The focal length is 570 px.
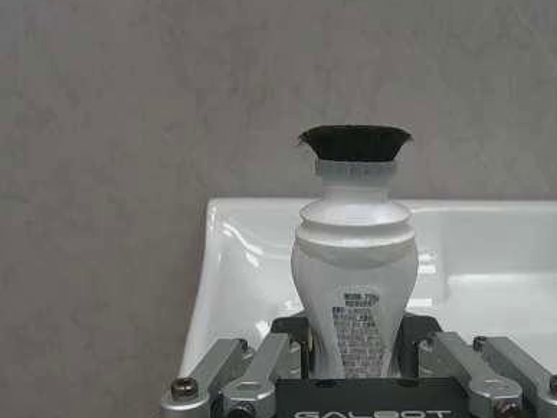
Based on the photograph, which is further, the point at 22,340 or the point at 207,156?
the point at 22,340

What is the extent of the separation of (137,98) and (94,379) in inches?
11.17

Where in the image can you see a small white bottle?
[356, 280]

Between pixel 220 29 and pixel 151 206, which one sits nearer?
pixel 220 29

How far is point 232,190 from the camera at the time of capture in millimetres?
523

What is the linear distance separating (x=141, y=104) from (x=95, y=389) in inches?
11.46

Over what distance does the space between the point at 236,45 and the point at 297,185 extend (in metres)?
0.135

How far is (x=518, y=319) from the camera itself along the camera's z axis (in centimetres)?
46.2

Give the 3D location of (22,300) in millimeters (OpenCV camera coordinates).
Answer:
(-238, 85, 549)

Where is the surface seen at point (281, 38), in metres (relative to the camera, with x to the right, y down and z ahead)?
(0.003, -0.146, 0.483)

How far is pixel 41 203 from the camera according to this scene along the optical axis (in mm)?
520

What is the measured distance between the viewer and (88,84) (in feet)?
1.604

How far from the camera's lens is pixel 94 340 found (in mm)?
565

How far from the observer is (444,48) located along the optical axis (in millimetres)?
491

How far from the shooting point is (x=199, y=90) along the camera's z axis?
1.621 ft

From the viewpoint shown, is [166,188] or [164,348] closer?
[166,188]

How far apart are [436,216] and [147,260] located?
27.2cm

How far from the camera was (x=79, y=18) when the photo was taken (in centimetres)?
47.2
